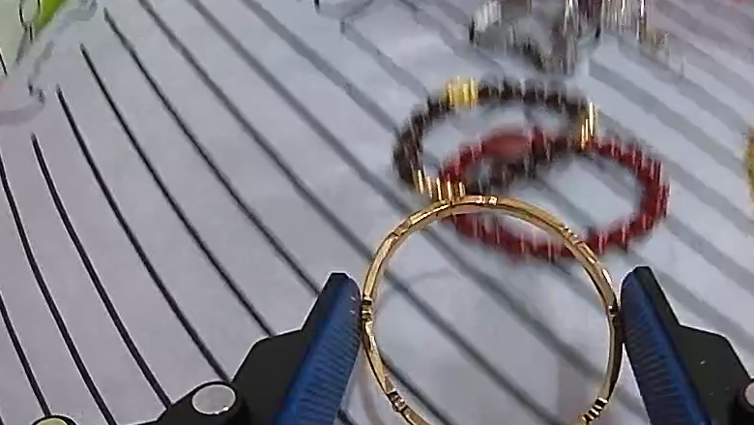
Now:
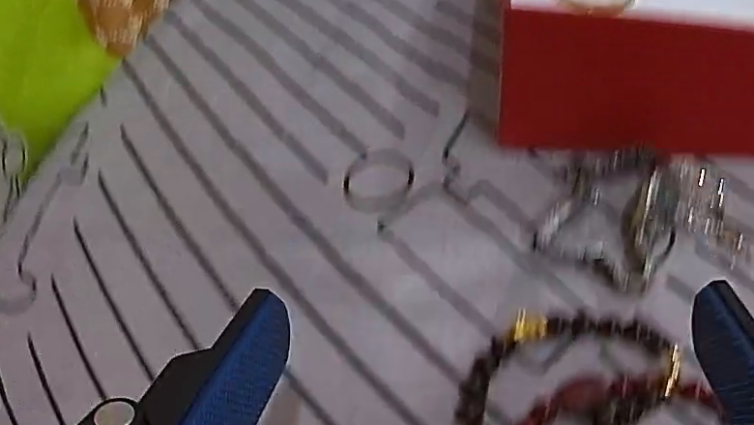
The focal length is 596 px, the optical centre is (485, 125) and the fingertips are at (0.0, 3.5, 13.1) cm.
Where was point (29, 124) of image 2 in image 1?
out of view
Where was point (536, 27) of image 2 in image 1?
out of view
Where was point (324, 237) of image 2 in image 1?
[294, 35]
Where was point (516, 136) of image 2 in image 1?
out of view
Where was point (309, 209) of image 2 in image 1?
[283, 17]
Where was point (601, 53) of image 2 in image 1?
out of view
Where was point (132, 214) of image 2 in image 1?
[133, 34]
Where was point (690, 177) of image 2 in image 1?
out of view
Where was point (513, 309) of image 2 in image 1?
[448, 78]
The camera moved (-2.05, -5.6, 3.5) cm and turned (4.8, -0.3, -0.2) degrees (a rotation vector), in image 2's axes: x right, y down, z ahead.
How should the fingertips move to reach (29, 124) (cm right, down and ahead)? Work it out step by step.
In image 1: out of view, so can't triangulate
Depth ≈ 21.2 cm
Right of the camera ≈ -20.7 cm
Down from the camera ≈ -0.1 cm
From the fingertips = (right, down, depth) − fingertips = (-20.7, -0.1, 21.2) − (0.0, 3.5, 13.1) = (-20.7, -3.6, 8.1) cm
Between the fingers? no
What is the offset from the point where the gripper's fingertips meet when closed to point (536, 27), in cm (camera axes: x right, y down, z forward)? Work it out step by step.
In image 1: out of view, so can't triangulate
Depth ≈ 19.0 cm
Right of the camera = (x − centre x) × depth / focal length = (536 − 485) × 19.0 / 596 = 1.6 cm
Down from the camera = (y − centre y) × depth / focal length = (27 − 125) × 19.0 / 596 = -3.1 cm
From the fingertips = (right, down, depth) − fingertips = (1.6, -3.1, 19.0) − (0.0, 3.5, 13.1) = (1.6, -6.6, 5.9) cm
Between the fingers? no
